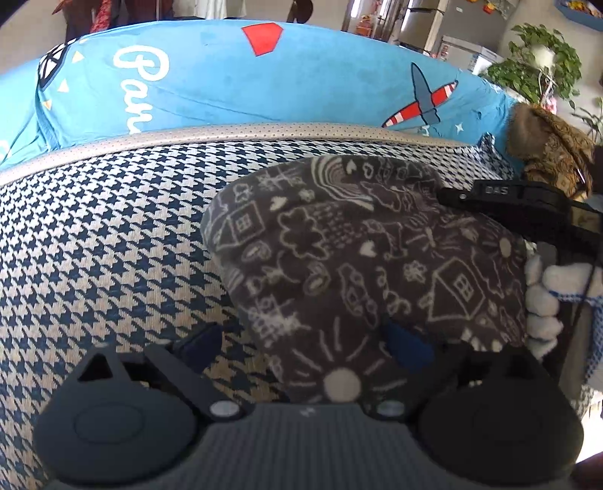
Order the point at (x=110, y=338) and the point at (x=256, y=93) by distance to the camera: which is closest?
point at (x=110, y=338)
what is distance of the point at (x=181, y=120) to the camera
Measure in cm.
33.1
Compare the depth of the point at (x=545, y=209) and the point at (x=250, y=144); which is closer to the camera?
point at (x=545, y=209)
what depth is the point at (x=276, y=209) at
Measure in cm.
17.5
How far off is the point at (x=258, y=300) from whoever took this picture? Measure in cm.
15.6
